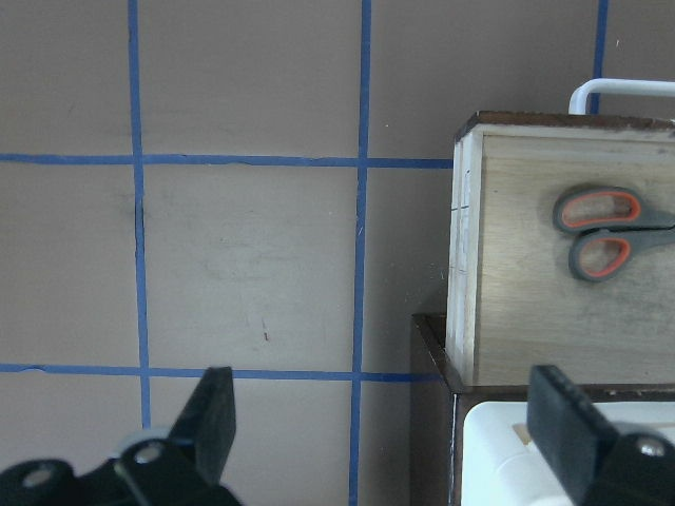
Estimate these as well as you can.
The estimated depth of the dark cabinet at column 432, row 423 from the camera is 0.407 m.
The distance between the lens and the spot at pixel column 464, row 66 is 0.508 m.
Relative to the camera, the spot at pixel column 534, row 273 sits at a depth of 0.411 m.
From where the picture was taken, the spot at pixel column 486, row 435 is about 0.298 m away.
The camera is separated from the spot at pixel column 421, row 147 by 0.519 m.
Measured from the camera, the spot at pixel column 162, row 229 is 0.533 m away.
